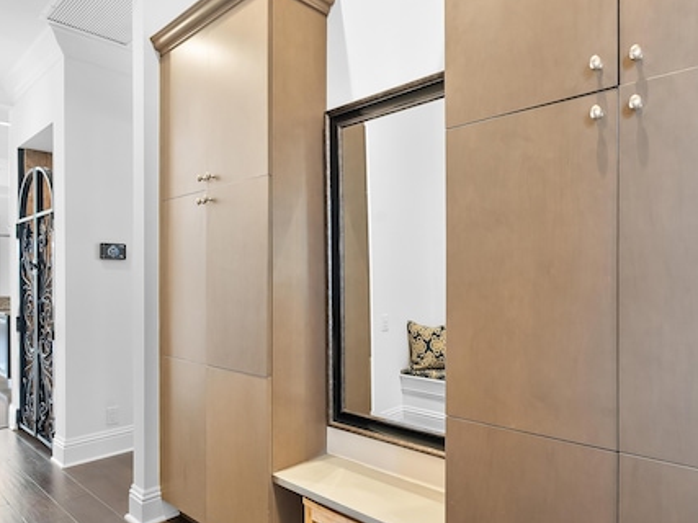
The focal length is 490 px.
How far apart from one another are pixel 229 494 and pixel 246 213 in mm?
1234

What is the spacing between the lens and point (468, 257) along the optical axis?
1322mm

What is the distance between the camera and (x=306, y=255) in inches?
84.8

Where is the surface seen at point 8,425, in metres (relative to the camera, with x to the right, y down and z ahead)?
(-3.04, 1.48, 4.51)

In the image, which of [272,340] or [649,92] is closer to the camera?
[649,92]

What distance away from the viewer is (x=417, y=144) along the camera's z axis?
192cm

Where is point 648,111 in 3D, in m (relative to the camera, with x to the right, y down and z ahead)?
(0.63, -0.31, 1.02)

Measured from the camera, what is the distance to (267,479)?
1.97 metres

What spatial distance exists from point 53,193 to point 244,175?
2.60 meters

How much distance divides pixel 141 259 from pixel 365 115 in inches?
56.7

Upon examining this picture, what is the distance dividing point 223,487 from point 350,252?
3.93 ft

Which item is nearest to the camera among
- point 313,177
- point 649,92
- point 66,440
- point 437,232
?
point 649,92

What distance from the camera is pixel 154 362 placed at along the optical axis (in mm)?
2672

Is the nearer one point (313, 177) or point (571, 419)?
point (571, 419)

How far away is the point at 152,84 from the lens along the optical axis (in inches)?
107

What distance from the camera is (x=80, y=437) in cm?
363

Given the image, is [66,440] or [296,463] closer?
[296,463]

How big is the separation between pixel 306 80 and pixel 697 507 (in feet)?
6.55

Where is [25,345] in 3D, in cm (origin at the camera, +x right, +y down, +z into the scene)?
(-284, 75, 445)

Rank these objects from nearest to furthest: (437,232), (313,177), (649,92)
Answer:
(649,92) < (437,232) < (313,177)

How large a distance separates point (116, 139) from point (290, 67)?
7.79 feet

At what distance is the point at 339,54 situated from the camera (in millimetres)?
2219

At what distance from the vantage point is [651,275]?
99cm
